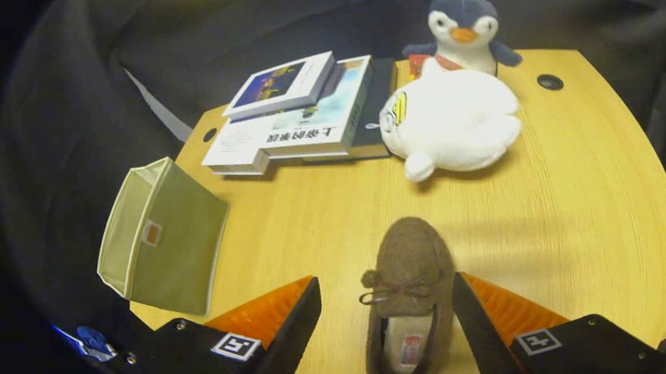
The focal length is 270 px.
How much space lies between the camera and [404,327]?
0.234 meters

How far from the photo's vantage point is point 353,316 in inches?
11.78

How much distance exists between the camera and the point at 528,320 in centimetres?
7.4

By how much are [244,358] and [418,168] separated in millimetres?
298

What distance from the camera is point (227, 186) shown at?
0.566 m

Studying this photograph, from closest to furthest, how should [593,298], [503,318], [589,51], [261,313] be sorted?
1. [503,318]
2. [261,313]
3. [593,298]
4. [589,51]

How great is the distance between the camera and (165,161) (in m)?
0.394

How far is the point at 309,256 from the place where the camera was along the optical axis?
379 mm

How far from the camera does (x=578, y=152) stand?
0.276 m

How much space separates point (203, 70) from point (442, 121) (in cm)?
84.9

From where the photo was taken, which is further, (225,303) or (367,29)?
(367,29)

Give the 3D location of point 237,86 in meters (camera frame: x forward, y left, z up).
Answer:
(0.811, 0.339, 0.378)

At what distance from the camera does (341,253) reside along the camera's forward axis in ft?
1.184

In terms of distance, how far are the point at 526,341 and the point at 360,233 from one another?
31.0 centimetres

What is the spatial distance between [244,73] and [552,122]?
2.747ft

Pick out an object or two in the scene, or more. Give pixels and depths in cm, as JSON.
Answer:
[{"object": "brown fuzzy slipper-style shoe", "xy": [408, 296], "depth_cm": 22.6}, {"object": "wooden table", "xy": [590, 213], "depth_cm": 22.7}, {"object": "penguin plush", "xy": [463, 30], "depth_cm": 25.7}, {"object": "white plush toy", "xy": [451, 120], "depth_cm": 27.8}, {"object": "olive-green fabric storage box", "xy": [163, 248], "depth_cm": 35.6}]

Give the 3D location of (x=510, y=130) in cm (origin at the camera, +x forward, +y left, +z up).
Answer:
(25.4, -20.2, 7.5)

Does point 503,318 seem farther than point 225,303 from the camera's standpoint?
No
